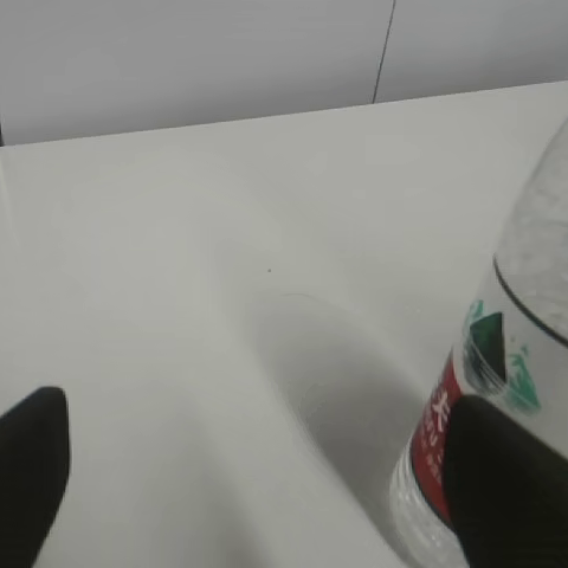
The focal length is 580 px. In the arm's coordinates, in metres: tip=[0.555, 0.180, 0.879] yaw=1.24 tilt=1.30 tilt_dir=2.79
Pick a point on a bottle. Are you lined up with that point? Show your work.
Bottle: at (542, 349)
Where the gripper would land if lowered straight down: below the image
Offset right in the image ≈ 0.070 m
Offset up in the image ≈ 0.026 m
Image right, in the arm's axes = (cos(yaw), sin(yaw)) = (cos(1.24), sin(1.24)) = (0.325, 0.946)
Image up, in the arm's axes = (-sin(yaw), cos(yaw)) = (-0.946, 0.325)
Move = offset right × image right + offset up × image up = 0.070 × (0.325, 0.946) + 0.026 × (-0.946, 0.325) = (-0.002, 0.075) m
Target = tip + move = (0.555, 0.180) + (-0.002, 0.075) = (0.553, 0.255) m
Length of the move = √((-0.002)² + 0.075²) = 0.075 m
Lined up (within 0.02 m)? 0.075 ≥ 0.02, so no
